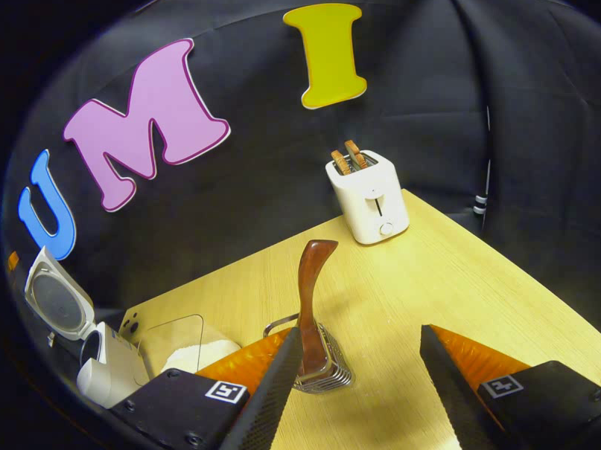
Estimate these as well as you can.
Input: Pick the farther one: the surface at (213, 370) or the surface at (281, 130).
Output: the surface at (281, 130)
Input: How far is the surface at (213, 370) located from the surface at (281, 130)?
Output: 49.8 centimetres
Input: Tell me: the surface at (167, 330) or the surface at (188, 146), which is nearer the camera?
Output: the surface at (167, 330)
